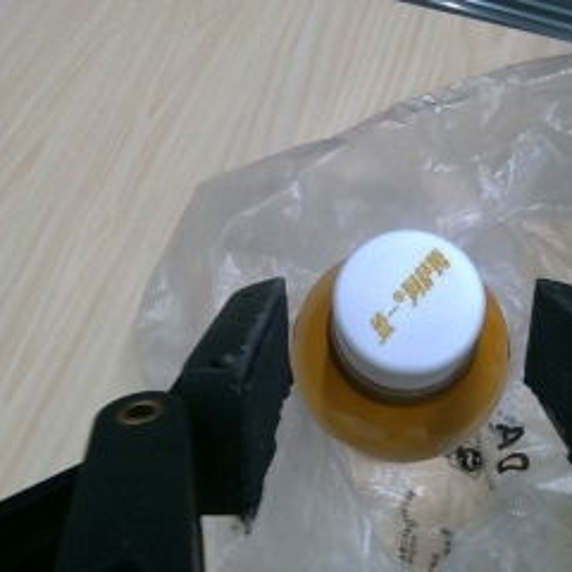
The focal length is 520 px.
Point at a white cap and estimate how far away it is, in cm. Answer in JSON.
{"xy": [408, 291], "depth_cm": 9.9}
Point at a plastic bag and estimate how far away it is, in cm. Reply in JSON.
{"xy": [511, 163], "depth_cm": 27.0}
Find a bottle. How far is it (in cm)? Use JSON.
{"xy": [401, 332], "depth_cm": 9.6}
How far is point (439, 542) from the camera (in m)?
0.235
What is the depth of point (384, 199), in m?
0.257
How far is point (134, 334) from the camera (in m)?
0.266
